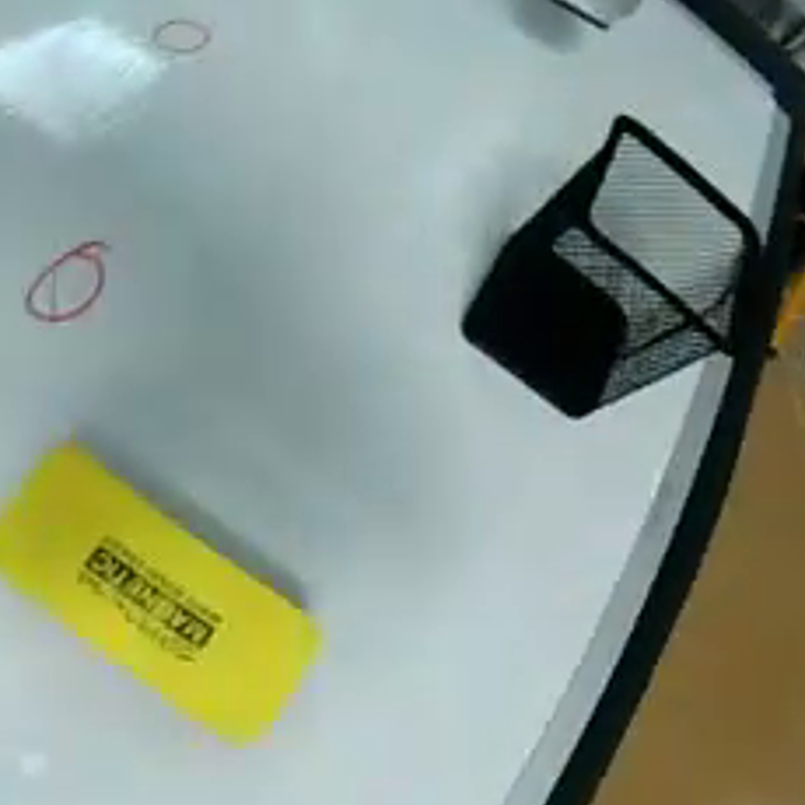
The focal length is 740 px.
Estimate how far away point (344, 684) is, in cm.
26.5
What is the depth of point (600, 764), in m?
0.294
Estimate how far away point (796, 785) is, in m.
1.312
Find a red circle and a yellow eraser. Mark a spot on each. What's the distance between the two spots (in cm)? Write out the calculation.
Red circle: at (47, 302), depth ≈ 26.1 cm
Yellow eraser: at (180, 617), depth ≈ 22.7 cm
Offset across the image ≈ 12.8 cm
Depth offset = 26.1 − 22.7 = 3.4 cm
Straight-line distance = √(offset across the image² + depth offset²) = √(12.8² + 3.4²) = 13.2 cm
